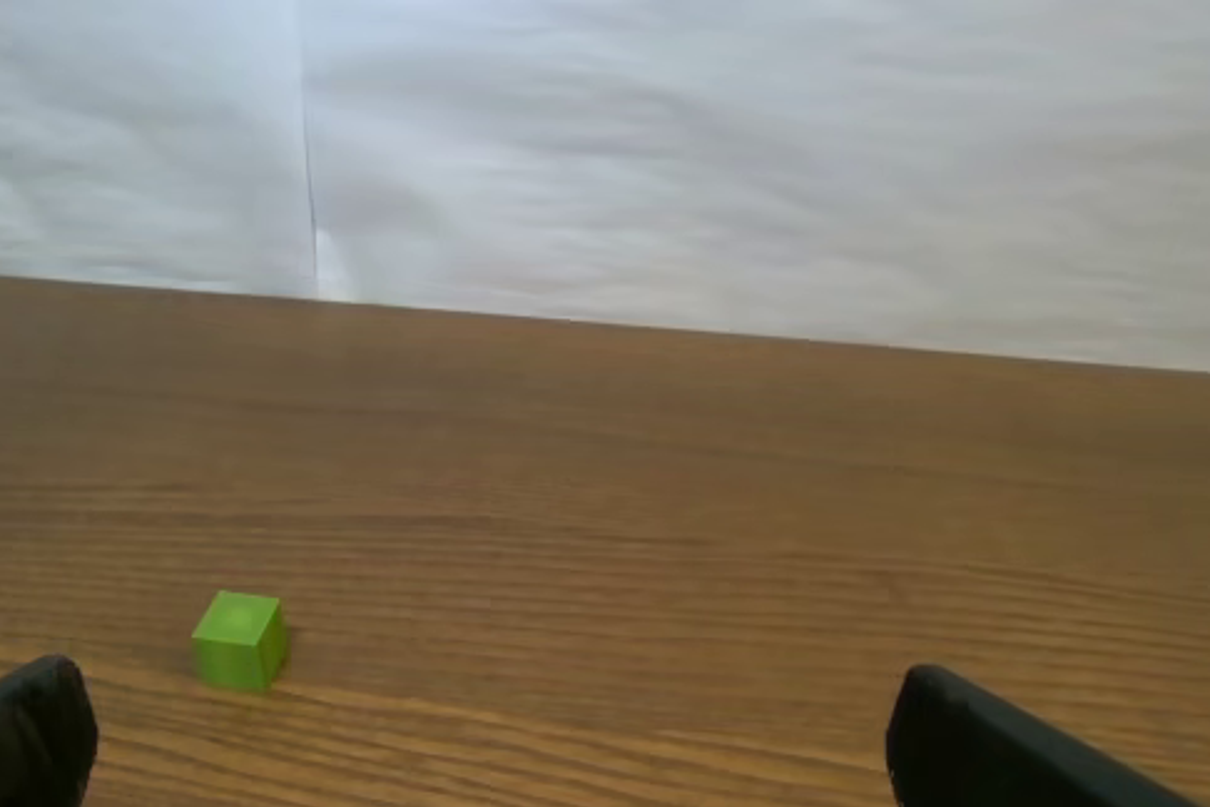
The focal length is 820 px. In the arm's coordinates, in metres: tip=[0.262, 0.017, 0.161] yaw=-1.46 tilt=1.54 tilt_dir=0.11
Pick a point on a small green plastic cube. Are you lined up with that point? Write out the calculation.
Small green plastic cube: at (237, 636)
Where the gripper would land, going straight down: below the image
Gap right in the image ≈ -0.093 m
Gap up in the image ≈ 0.157 m
Image right, in the arm's axes = (cos(yaw), sin(yaw)) = (cos(-1.46), sin(-1.46)) = (0.111, -0.994)
Image up, in the arm's axes = (-sin(yaw), cos(yaw)) = (0.994, 0.111)
Move = gap right × image right + gap up × image up = -0.093 × (0.111, -0.994) + 0.157 × (0.994, 0.111) = (0.146, 0.110) m
Goal = tip + move = (0.262, 0.017) + (0.146, 0.110) = (0.408, 0.127) m
Distance to move = √(0.146² + 0.110²) = 0.183 m
Lined up (within 0.02 m)? 0.183 ≥ 0.02, so no
